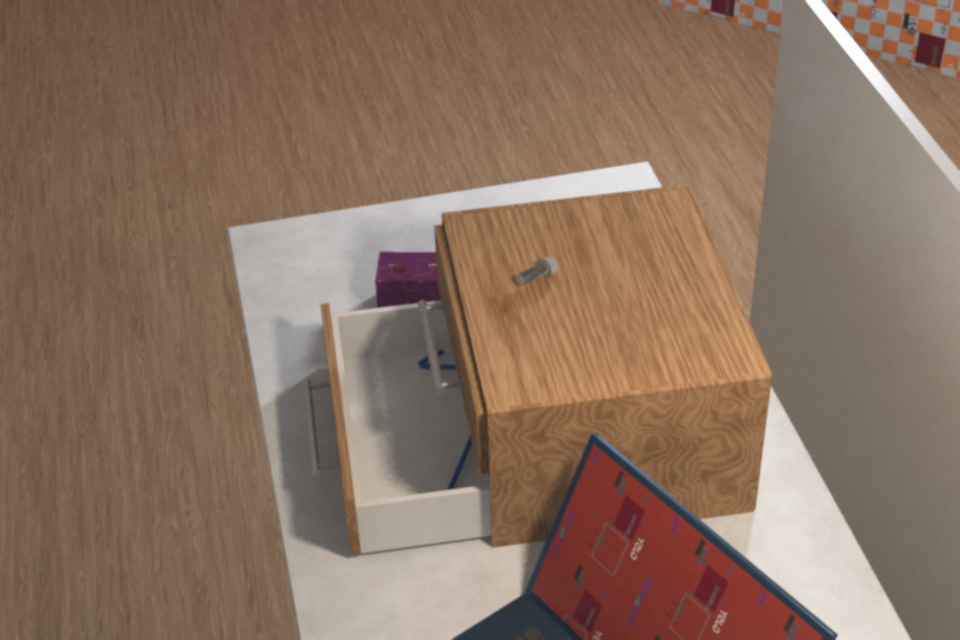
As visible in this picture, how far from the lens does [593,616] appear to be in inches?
67.60

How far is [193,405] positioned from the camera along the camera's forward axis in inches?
125.25

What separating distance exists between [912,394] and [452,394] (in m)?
0.63

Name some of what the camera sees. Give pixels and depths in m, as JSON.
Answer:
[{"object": "bolt", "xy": [539, 271], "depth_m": 1.881}]

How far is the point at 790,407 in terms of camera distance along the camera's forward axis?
262.0 cm

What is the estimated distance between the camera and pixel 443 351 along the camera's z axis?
6.922ft

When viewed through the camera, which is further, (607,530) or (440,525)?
(440,525)

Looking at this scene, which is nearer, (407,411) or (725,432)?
(725,432)

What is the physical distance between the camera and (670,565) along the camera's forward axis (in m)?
1.64

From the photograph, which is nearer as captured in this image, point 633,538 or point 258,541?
point 633,538

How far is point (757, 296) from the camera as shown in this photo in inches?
105.93

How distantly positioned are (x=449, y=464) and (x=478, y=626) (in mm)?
259

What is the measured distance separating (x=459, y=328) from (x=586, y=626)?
37.7cm

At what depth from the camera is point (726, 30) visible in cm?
425.9

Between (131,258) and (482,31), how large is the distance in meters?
1.27

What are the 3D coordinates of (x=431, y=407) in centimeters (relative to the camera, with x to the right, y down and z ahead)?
(-6.3, 11.4, 203.5)

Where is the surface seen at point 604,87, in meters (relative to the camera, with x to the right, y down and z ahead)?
(0.323, -0.603, 4.056)

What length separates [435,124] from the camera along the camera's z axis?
394.7 centimetres
